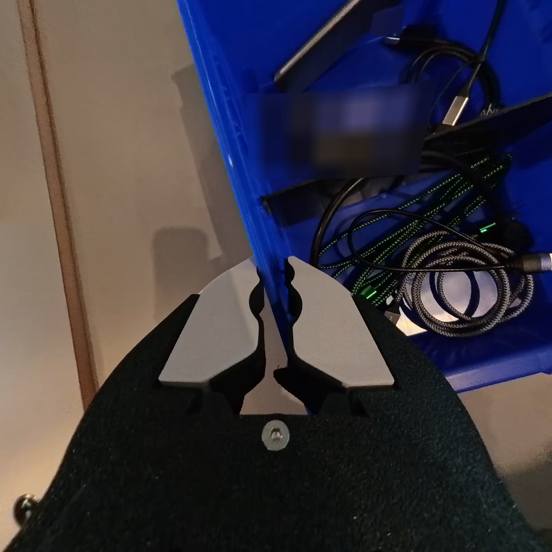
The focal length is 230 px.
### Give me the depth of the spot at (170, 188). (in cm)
It's roughly 22.4 cm from the lens.

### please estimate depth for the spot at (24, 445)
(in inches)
It's 8.9 in away.

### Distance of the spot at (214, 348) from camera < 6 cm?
no

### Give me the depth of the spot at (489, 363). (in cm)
That's 14.4 cm.

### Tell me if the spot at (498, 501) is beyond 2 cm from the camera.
yes

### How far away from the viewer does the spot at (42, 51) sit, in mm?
The spot at (42, 51) sits about 243 mm away.

